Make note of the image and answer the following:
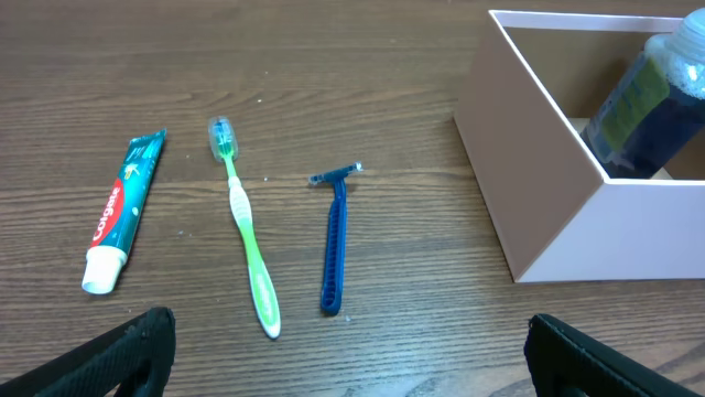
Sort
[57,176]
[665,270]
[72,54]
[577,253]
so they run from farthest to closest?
1. [72,54]
2. [57,176]
3. [665,270]
4. [577,253]

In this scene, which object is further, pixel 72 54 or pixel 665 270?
pixel 72 54

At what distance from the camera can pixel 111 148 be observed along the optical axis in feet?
0.98

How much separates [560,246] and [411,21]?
397mm

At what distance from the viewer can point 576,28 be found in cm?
28.2

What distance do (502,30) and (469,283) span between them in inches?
7.12

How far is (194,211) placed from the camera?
26.2 cm

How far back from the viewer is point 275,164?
0.30 m

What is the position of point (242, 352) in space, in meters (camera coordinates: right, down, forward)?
(-0.063, 0.086, 0.201)

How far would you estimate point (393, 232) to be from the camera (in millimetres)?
260

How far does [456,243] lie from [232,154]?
18.9 cm

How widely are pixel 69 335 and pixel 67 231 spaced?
80mm

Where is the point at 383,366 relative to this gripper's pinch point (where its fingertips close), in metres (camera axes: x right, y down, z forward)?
(0.017, 0.060, 0.105)

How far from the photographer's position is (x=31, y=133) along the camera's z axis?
0.30 m

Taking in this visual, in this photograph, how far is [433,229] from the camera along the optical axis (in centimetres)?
26.4

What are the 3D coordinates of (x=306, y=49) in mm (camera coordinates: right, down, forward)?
(-57, -180, 425)

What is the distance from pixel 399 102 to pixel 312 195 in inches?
5.99

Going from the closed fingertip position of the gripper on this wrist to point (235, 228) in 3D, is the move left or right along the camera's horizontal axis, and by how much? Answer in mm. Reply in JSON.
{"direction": "left", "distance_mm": 84}

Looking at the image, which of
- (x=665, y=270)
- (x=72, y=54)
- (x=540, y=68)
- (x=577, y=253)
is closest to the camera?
(x=577, y=253)

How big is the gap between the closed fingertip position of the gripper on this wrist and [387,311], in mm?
132

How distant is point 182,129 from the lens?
12.59 inches

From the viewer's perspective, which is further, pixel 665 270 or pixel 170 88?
pixel 170 88

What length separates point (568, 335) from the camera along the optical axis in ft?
0.26

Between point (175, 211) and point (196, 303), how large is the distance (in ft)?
0.26

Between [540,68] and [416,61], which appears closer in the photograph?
[540,68]

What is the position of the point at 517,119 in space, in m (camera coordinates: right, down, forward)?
(0.109, -0.054, 0.239)

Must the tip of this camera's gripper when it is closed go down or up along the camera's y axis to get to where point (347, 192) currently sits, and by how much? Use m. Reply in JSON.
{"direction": "up", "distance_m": 0.040}
